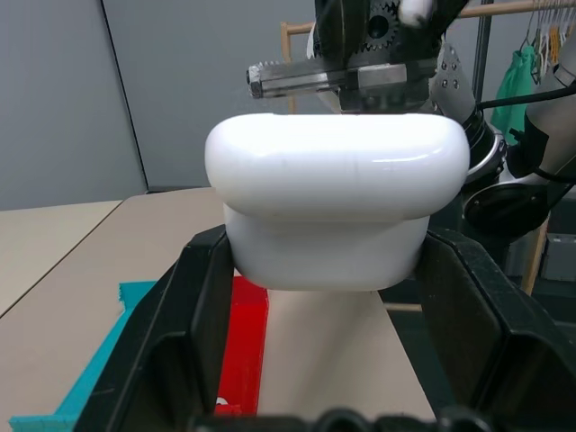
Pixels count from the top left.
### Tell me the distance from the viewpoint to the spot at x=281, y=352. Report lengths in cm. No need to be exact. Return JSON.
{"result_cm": 29}

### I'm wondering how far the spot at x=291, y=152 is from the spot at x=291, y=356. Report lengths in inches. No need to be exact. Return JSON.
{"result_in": 10}

